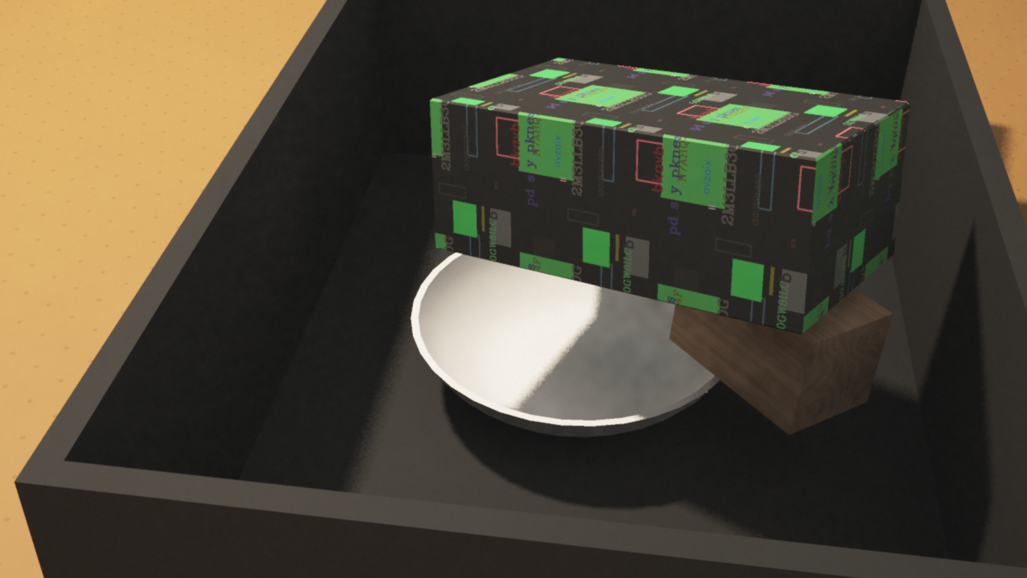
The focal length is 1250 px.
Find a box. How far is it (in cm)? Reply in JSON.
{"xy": [672, 185], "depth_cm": 43.6}
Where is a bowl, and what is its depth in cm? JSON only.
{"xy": [553, 349], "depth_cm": 56.9}
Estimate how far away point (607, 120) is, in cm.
45.2
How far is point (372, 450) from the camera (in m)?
0.520
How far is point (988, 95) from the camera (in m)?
0.795
